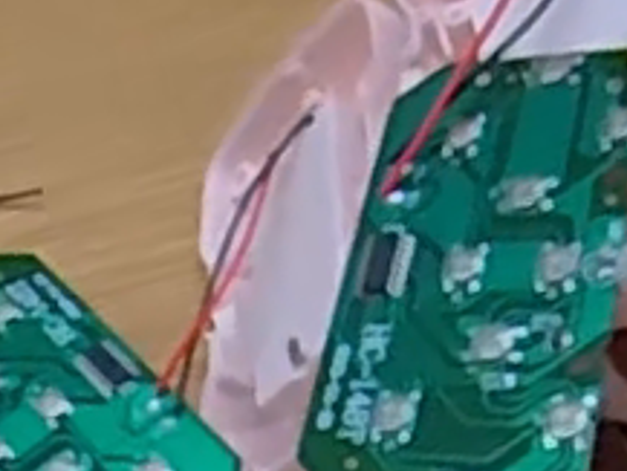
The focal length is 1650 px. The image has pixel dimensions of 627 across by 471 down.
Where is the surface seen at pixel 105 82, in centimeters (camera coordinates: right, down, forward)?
(-4.2, -3.1, 33.7)

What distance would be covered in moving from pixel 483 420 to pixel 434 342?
1.4 centimetres

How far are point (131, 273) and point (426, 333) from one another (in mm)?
99

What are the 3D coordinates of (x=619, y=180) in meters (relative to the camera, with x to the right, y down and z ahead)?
(0.040, -0.007, 0.226)

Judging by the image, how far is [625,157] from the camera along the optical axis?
228mm

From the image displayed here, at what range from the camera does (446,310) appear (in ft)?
0.73

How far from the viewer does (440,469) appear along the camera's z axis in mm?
208

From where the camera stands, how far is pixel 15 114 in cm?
33.1

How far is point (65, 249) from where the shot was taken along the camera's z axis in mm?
310

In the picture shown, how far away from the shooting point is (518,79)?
24.5 cm

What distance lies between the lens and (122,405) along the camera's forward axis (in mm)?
272

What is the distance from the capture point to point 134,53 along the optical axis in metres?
0.34

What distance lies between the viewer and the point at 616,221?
8.73 inches

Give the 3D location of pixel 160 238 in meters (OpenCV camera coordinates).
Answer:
(-0.029, 0.000, 0.313)
